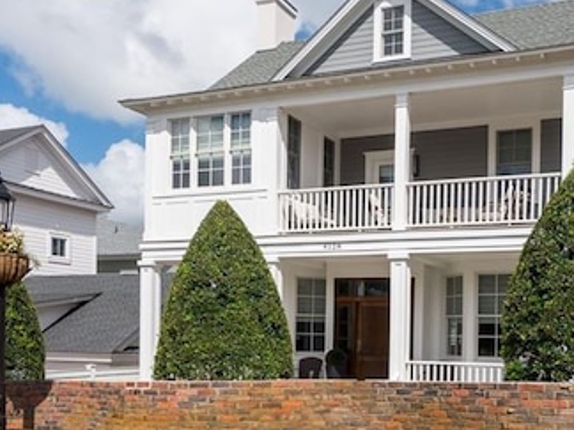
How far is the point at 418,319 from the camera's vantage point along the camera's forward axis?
1252 centimetres

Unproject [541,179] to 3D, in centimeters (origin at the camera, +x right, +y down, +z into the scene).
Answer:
(458, -66, 1059)

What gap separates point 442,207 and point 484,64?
9.04 ft

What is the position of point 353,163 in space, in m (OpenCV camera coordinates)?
(1.62, -1.22, 14.76)

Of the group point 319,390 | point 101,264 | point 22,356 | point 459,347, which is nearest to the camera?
point 319,390

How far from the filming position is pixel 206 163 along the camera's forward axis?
1383 cm

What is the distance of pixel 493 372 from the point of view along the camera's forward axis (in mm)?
10948

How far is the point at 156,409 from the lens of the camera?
28.2ft

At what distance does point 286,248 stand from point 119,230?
26447 mm

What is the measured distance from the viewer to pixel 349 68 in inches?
515

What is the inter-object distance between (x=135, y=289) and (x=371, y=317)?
863 centimetres

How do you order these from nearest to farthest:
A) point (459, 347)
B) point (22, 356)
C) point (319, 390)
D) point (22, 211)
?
point (319, 390), point (22, 356), point (459, 347), point (22, 211)

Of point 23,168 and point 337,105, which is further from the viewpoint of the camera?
point 23,168

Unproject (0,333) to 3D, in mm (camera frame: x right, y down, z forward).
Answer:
(-3595, 1545, 8549)

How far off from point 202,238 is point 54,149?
18.7 meters

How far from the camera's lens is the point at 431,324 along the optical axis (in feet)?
42.0

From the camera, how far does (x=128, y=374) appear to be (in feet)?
49.4

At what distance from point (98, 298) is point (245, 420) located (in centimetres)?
1214

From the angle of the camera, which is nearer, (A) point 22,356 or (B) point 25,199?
(A) point 22,356

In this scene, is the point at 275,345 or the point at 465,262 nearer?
the point at 275,345

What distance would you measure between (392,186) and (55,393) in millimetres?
6595

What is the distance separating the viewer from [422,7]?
12.5 meters

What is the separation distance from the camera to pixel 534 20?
13981 millimetres
